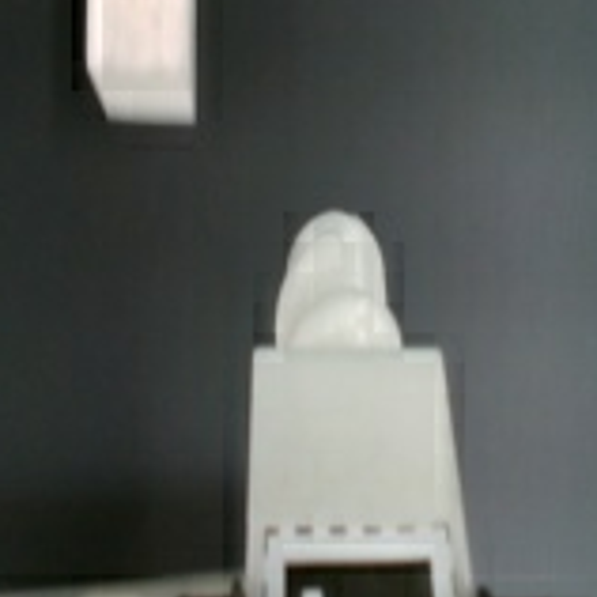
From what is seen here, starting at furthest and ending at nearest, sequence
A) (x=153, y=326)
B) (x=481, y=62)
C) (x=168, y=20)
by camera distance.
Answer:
(x=481, y=62), (x=153, y=326), (x=168, y=20)

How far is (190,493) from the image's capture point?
8.21 inches

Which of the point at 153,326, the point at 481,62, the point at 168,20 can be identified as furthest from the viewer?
the point at 481,62

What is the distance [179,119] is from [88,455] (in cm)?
7.2

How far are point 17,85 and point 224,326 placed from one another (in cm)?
8.5

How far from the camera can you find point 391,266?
222 mm

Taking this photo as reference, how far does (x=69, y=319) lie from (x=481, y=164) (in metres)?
0.15

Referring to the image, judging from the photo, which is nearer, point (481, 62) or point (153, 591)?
point (153, 591)

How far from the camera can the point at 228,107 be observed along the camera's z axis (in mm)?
219

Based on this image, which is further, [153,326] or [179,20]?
[153,326]

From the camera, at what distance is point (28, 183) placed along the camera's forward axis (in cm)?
20.9

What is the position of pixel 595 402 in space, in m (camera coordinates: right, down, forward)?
(0.115, 0.023, 0.227)

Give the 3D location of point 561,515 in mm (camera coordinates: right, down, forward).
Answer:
(100, 46, 223)

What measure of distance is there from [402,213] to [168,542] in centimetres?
10.8

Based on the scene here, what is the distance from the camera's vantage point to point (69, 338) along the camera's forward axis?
0.21 m

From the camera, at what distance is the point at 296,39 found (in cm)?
22.4

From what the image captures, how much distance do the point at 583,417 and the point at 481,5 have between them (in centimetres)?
9.8

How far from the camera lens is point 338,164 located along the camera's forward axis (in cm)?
22.3

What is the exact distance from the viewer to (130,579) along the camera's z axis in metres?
0.20

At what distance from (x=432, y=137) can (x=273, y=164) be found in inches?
2.41

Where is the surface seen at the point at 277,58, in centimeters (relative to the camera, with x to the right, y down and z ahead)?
(-0.8, -5.0, 22.3)

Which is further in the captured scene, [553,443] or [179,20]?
[553,443]

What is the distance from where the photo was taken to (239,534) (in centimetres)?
20.9
